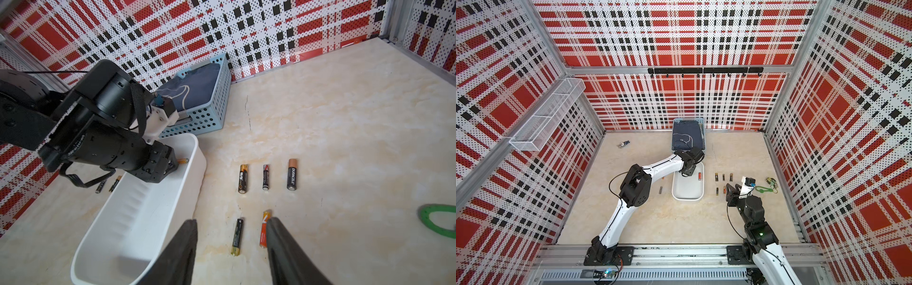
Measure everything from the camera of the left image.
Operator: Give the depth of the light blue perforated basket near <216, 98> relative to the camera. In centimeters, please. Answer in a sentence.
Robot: From where the picture was taken, the light blue perforated basket near <216, 98> is about 40.5 cm away.
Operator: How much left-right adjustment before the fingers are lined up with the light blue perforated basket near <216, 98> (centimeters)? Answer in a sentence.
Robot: The side offset from the fingertips to the light blue perforated basket near <216, 98> works out to 3.6 cm left.
